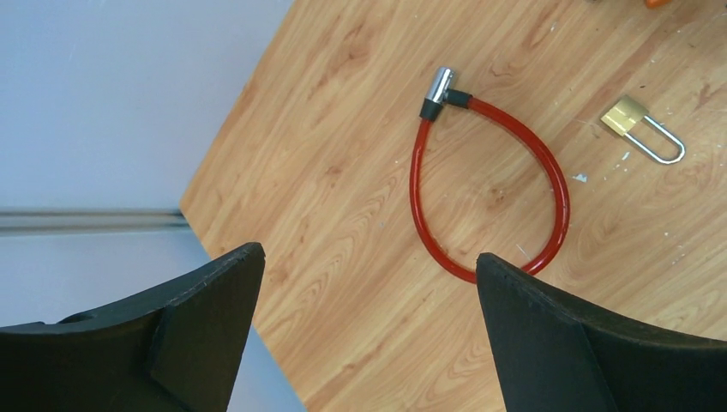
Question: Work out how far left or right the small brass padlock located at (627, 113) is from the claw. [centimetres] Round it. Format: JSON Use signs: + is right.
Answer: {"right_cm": 23}

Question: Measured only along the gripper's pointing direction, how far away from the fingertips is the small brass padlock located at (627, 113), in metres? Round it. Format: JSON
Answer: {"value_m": 0.21}

